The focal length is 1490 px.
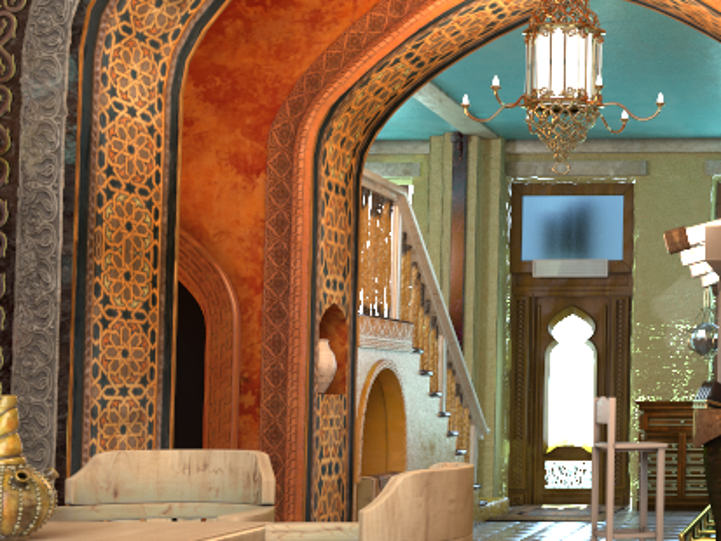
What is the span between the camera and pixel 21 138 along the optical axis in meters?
7.64

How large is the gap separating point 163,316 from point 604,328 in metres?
10.3

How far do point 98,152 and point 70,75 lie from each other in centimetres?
40

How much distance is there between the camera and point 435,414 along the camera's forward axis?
14.0 m

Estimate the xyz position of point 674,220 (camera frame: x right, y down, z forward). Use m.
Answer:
(3.70, -0.62, 17.65)

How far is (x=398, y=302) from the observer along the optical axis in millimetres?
13086

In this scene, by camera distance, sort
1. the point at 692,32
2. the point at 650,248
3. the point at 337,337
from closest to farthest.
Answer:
the point at 337,337 < the point at 692,32 < the point at 650,248

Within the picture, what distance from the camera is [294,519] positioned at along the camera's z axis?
34.4 feet

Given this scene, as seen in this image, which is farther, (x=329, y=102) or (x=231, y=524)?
(x=329, y=102)

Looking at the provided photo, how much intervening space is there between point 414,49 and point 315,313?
1997 millimetres

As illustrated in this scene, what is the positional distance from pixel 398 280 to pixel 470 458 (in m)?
3.37

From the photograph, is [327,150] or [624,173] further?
[624,173]

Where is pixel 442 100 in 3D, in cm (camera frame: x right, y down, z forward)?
(84, -176, 1584)

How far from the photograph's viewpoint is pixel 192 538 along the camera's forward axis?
3.72 m

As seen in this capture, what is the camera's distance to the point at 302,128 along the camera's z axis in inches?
420

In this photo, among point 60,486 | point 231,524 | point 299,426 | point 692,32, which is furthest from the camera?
point 692,32

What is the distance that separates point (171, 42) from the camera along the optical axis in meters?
8.53

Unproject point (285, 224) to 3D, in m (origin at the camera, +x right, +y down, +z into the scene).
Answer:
(-0.47, -0.31, 10.74)

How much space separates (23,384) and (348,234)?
431cm

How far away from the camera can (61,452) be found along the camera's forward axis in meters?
7.55

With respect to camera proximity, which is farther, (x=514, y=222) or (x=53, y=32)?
(x=514, y=222)

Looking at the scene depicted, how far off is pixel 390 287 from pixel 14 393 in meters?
5.67

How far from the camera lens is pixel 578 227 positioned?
1816 cm
